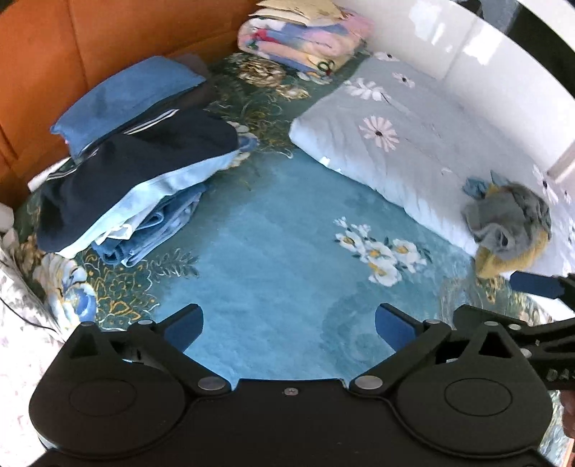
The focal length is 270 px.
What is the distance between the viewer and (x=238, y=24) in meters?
0.83

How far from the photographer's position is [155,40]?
22.31 inches

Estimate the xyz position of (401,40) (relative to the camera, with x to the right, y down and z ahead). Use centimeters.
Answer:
(67.6, -124.5, 122.4)

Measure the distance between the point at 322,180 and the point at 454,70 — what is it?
1.43 meters

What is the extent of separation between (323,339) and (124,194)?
15.99 inches

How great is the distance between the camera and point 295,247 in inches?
21.25

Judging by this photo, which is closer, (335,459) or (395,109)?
(335,459)

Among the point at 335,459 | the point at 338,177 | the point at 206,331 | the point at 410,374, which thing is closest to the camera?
the point at 335,459

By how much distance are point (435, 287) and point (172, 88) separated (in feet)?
2.65

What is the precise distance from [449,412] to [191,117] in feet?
1.86

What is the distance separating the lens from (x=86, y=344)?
0.07 metres

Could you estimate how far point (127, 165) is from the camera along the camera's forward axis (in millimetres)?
359

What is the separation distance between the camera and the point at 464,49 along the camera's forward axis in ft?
3.48

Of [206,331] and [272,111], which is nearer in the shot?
[206,331]

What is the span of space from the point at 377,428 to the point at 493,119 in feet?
6.54

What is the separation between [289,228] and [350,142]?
0.926ft

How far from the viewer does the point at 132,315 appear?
40.1cm

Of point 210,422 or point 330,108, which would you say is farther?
point 330,108

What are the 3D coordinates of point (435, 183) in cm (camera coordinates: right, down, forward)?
(38.6, -15.3, 64.5)

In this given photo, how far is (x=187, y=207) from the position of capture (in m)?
0.52

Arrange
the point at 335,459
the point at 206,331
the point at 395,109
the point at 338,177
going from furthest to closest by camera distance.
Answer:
the point at 395,109 → the point at 338,177 → the point at 206,331 → the point at 335,459

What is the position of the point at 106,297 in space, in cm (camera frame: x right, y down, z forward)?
(-34.3, 10.5, 40.4)

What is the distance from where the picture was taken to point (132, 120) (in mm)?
493
